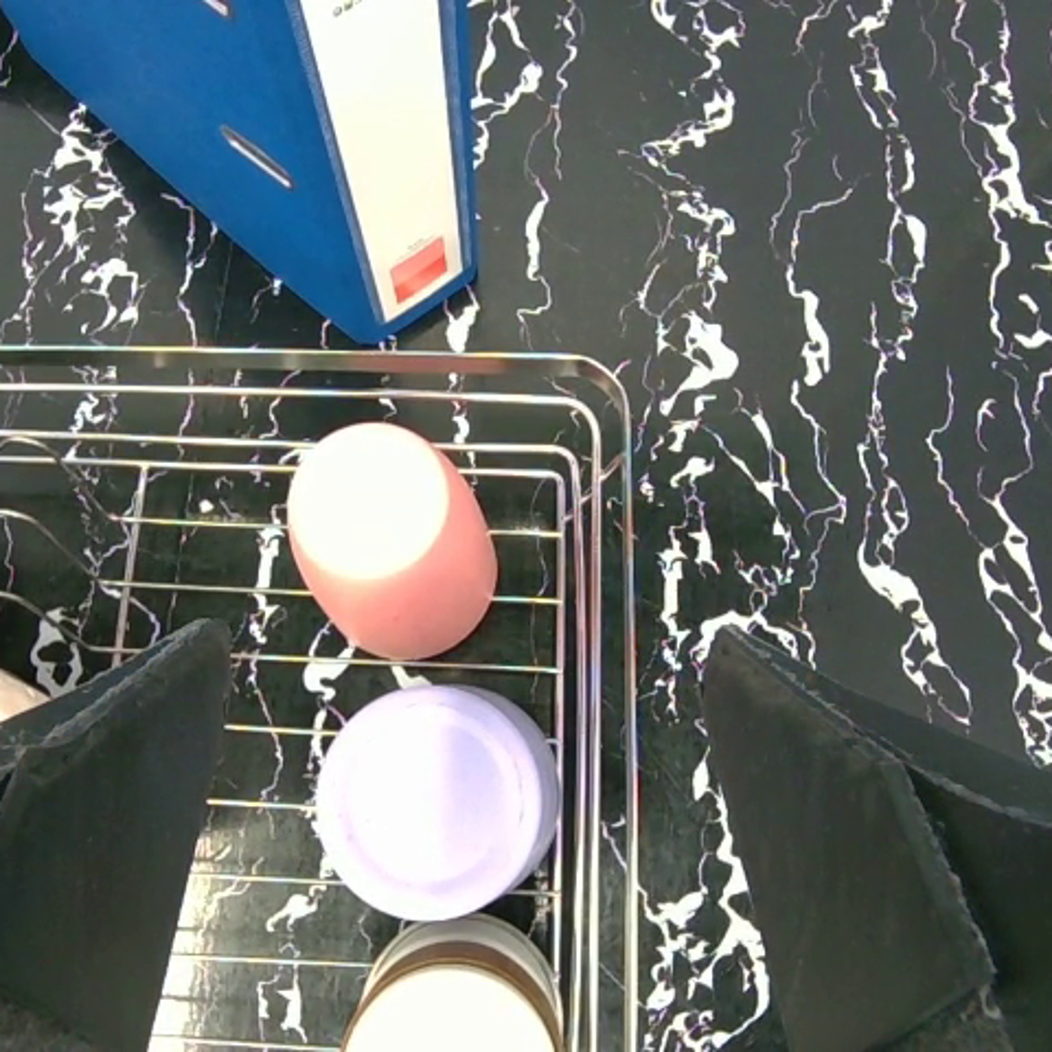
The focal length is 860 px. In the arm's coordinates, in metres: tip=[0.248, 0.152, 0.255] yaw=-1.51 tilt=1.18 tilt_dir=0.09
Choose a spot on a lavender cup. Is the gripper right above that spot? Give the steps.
Lavender cup: at (432, 801)
Spot straight below the gripper: (485, 707)
Gap right in the image ≈ -0.014 m
Gap up in the image ≈ -0.024 m
Image right, in the arm's axes = (cos(yaw), sin(yaw)) = (cos(-1.51), sin(-1.51)) = (0.061, -0.998)
Image up, in the arm's axes = (-sin(yaw), cos(yaw)) = (0.998, 0.061)
Move = gap right · image right + gap up · image up = -0.014 · (0.061, -0.998) + (-0.024) · (0.998, 0.061) = (-0.025, 0.013) m
Goal = tip + move = (0.248, 0.152) + (-0.025, 0.013) = (0.223, 0.165) m
Distance to move = √((-0.025)² + 0.013²) = 0.028 m
Lined up (within 0.02 m)? 0.028 ≥ 0.02, so no
